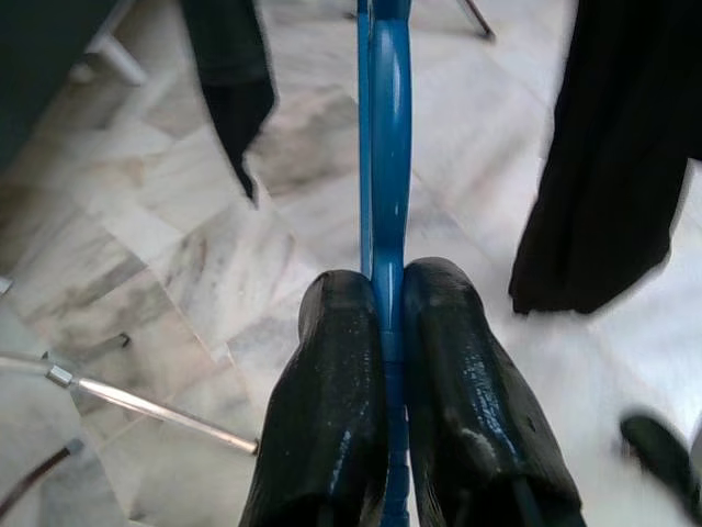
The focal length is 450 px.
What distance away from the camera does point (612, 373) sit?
2.467 feet

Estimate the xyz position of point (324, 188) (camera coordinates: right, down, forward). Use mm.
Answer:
(-76, -176, 1039)

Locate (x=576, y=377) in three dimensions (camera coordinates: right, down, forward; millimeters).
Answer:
(376, 194, 763)

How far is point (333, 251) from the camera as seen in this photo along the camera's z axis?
968 mm

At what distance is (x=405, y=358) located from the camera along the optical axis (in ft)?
0.27

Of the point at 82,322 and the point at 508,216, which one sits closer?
the point at 508,216

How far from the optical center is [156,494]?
2.817ft

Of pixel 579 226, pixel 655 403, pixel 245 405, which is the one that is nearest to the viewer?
pixel 579 226

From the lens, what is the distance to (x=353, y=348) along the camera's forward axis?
0.07 metres

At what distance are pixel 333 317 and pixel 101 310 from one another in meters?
1.19

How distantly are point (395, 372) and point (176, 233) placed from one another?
113.3cm

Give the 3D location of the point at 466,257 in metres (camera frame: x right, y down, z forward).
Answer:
(0.218, -0.013, 0.887)

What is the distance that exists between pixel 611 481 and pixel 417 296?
78.3cm

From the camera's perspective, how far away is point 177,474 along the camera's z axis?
2.826 feet

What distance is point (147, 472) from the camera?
88.0 centimetres

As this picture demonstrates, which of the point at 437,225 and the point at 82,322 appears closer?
the point at 437,225

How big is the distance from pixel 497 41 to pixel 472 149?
321 mm

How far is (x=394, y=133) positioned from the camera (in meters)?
0.09

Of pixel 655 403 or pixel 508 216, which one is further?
pixel 508 216

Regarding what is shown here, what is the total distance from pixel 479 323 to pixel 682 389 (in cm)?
84.4

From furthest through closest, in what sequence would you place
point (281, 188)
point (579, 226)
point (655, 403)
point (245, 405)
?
1. point (281, 188)
2. point (245, 405)
3. point (655, 403)
4. point (579, 226)

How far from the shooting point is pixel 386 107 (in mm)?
92

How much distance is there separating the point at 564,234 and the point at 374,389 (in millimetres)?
471
